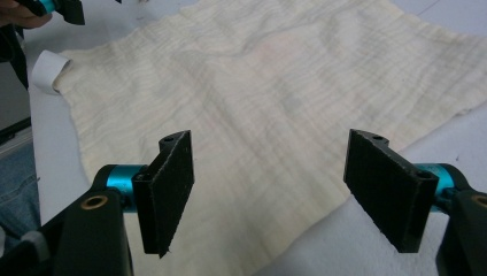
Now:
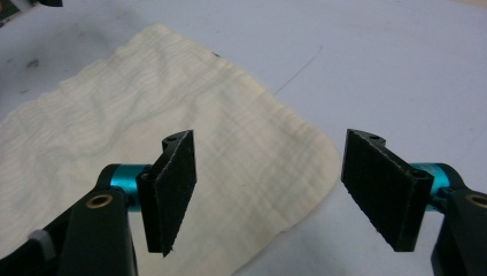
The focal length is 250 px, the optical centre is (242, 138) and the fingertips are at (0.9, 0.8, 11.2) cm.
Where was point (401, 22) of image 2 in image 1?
out of view
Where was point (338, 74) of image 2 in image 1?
out of view
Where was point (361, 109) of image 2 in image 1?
out of view
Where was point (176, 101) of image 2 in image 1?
[310, 20]
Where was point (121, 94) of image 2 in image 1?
[246, 16]
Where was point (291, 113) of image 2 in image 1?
[441, 27]
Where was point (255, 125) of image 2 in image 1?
[403, 37]
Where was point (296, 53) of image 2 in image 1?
out of view
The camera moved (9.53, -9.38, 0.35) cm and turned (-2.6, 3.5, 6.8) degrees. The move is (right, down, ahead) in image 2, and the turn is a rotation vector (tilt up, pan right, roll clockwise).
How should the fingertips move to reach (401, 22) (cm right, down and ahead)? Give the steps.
Same point in image 1: out of view, so can't triangulate
Estimated depth ~ 22.4 cm
Right of the camera ~ 14.4 cm
Down from the camera ~ -10.5 cm
From the fingertips = (right, down, depth) - fingertips = (14.4, -10.5, 22.4) - (0.9, 0.8, 11.2) = (13.5, -11.3, 11.2) cm
Is that point where the fingertips would close? no
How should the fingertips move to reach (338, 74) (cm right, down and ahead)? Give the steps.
Same point in image 1: out of view, so can't triangulate
Estimated depth ~ 20.8 cm
Right of the camera = (x - centre x) * depth / focal length = (338 - 242) * 20.8 / 250 = 8.0 cm
Down from the camera = (y - centre y) * depth / focal length = (74 - 138) * 20.8 / 250 = -5.3 cm
From the fingertips = (right, down, depth) - fingertips = (8.0, -5.3, 20.8) - (0.9, 0.8, 11.2) = (7.1, -6.1, 9.6) cm
Is that point where the fingertips would close? no
